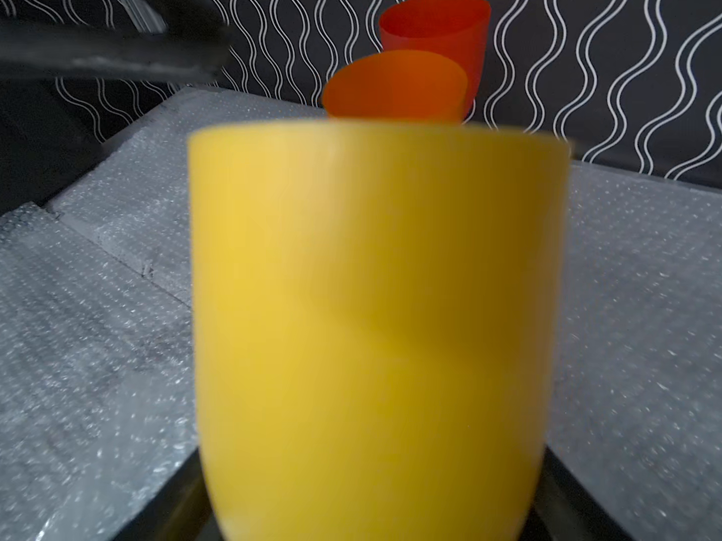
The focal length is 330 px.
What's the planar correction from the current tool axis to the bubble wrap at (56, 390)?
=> 0.275 meters left and 0.144 meters down
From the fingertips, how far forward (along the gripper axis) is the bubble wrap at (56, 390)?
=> Roughly 0.132 meters
